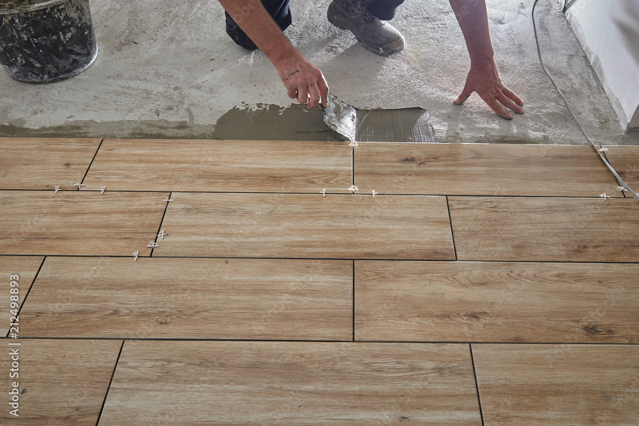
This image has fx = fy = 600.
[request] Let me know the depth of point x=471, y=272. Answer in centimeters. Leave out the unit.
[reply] 113.5
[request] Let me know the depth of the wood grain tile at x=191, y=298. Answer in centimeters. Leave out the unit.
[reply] 110.5
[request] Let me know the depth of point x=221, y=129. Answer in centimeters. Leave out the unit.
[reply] 143.1
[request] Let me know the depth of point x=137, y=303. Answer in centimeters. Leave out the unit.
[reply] 110.2
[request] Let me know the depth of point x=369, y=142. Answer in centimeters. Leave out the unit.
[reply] 138.5
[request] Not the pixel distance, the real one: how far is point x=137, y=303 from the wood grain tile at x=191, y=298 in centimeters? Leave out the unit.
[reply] 9.8
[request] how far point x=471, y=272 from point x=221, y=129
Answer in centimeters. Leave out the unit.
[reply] 67.8
